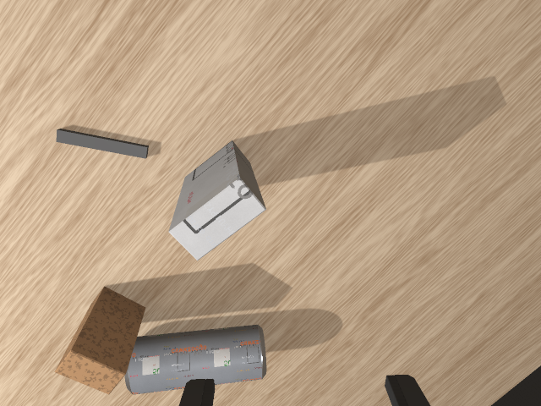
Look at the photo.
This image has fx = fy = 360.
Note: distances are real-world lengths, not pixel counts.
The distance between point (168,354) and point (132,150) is 19.4 cm.
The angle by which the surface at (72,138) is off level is 1°.
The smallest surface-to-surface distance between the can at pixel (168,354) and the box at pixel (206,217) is 13.7 cm.
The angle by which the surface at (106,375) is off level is 0°.
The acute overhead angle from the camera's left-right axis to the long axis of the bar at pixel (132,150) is 13°.
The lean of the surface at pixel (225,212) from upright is 90°.
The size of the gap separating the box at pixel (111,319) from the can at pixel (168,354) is 0.5 cm.
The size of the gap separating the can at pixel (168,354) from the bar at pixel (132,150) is 17.9 cm.
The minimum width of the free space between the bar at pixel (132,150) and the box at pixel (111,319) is 13.7 cm.
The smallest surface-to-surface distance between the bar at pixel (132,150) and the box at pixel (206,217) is 3.6 cm.
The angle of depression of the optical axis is 68°.
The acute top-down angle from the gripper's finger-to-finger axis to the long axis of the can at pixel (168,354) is 0°.
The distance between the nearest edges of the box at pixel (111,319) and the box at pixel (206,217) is 13.2 cm.
